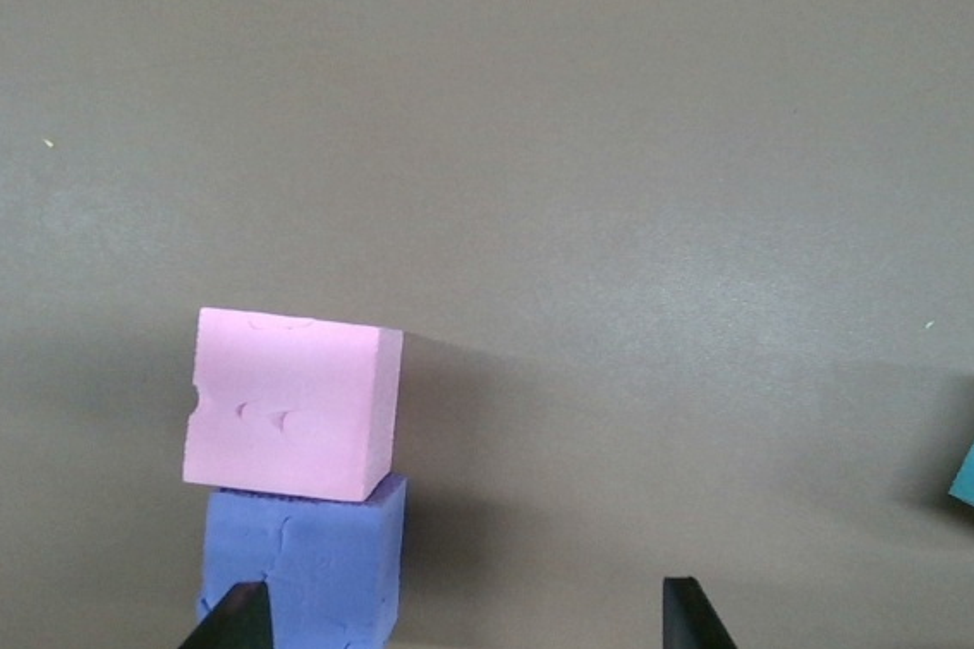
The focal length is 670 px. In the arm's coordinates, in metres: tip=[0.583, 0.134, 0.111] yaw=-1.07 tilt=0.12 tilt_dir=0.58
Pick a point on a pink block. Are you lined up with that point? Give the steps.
Pink block: at (292, 419)
Where the gripper would land: (487, 490)
Offset right in the image ≈ -0.063 m
Offset up in the image ≈ 0.035 m
Image right, in the arm's axes = (cos(yaw), sin(yaw)) = (cos(-1.07), sin(-1.07)) = (0.480, -0.877)
Image up, in the arm's axes = (-sin(yaw), cos(yaw)) = (0.877, 0.480)
Move = offset right * image right + offset up * image up = -0.063 * (0.480, -0.877) + 0.035 * (0.877, 0.480) = (0.000, 0.072) m
New position = tip + move = (0.583, 0.134) + (0.000, 0.072) = (0.583, 0.206) m
Distance to move = sqrt(0.000^2 + 0.072^2) = 0.072 m
Lined up (within 0.02 m)? 0.072 >= 0.02, so no
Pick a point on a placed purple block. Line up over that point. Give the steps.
Placed purple block: at (327, 557)
Where the gripper would land: (487, 490)
Offset right in the image ≈ -0.052 m
Offset up in the image ≈ -0.011 m
Image right, in the arm's axes = (cos(yaw), sin(yaw)) = (cos(-1.07), sin(-1.07)) = (0.480, -0.877)
Image up, in the arm's axes = (-sin(yaw), cos(yaw)) = (0.877, 0.480)
Move = offset right * image right + offset up * image up = -0.052 * (0.480, -0.877) + (-0.011) * (0.877, 0.480) = (-0.035, 0.040) m
New position = tip + move = (0.583, 0.134) + (-0.035, 0.040) = (0.548, 0.174) m
Distance to move = sqrt((-0.035)^2 + 0.040^2) = 0.053 m
Lined up already (within 0.02 m)? 0.053 >= 0.02, so no
